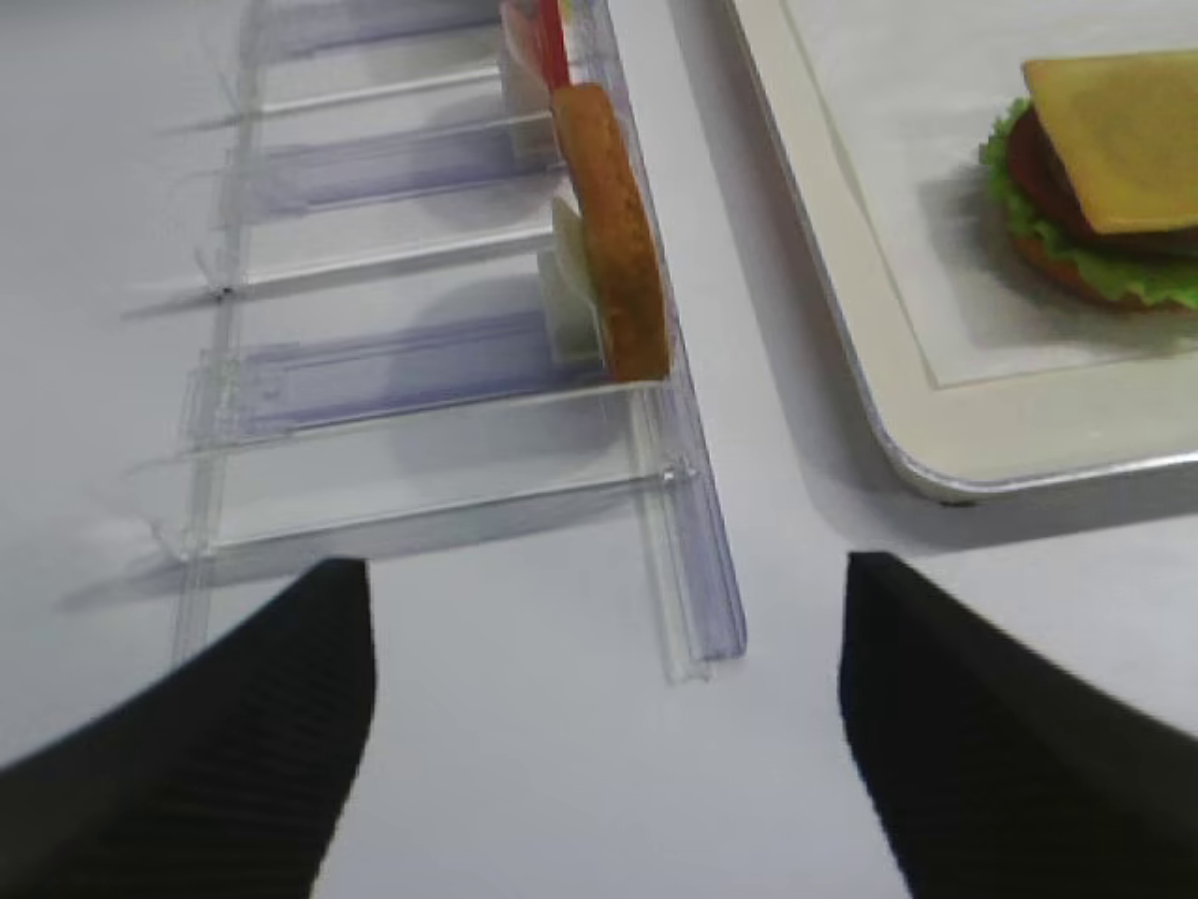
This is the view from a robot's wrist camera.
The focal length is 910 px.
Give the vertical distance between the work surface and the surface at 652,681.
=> around 0.0 centimetres
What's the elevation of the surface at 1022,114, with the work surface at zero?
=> around 3.1 centimetres
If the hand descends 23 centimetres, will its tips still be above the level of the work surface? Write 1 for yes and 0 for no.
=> 0
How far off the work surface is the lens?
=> around 28.1 centimetres
